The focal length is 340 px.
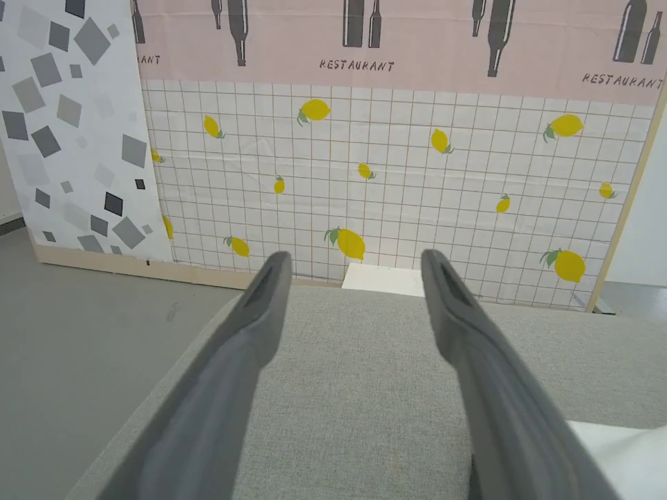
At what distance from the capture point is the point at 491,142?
0.81 meters

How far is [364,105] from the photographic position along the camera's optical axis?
828 mm

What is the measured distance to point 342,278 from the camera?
3.443ft

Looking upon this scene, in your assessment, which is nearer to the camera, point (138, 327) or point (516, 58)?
point (516, 58)

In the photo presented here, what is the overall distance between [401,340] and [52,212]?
1.30 metres

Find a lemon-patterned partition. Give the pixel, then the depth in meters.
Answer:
(385, 173), 0.889 meters

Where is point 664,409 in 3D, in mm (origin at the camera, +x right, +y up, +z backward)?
(295, -143, -287)

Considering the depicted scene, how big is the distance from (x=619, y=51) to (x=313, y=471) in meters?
0.97

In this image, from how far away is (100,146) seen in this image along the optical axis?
3.285 ft

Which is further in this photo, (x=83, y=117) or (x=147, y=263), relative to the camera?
(x=147, y=263)

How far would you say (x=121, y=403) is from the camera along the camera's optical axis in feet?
2.50

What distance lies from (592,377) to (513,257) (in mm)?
647

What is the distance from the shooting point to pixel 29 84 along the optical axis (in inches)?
37.43

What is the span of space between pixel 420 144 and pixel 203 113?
0.58 meters

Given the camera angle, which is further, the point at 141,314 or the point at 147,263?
the point at 147,263

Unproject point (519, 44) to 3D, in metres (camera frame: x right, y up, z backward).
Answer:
(0.409, 0.455, -0.716)

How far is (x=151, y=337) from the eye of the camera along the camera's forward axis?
95.9 cm

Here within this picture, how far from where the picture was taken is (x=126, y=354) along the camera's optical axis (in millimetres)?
898
